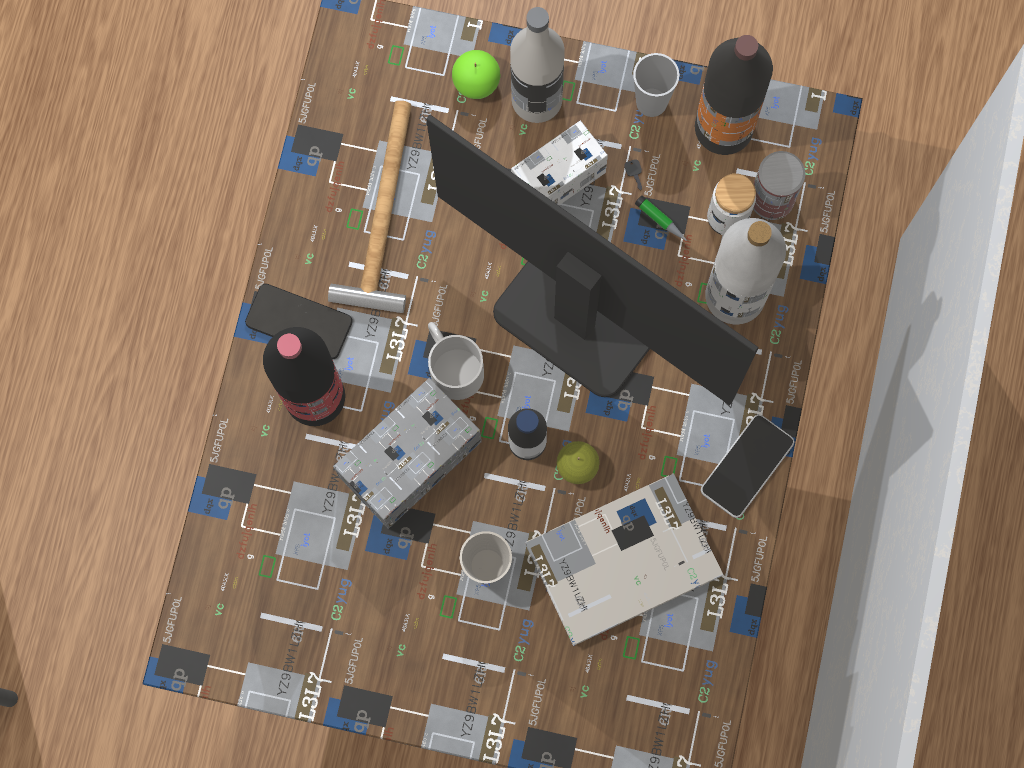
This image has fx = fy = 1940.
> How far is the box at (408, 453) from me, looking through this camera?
269 cm.
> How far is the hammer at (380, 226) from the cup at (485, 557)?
51 cm.
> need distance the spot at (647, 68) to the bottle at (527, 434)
58 cm.
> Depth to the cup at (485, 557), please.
274 cm.
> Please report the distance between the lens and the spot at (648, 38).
359 cm.
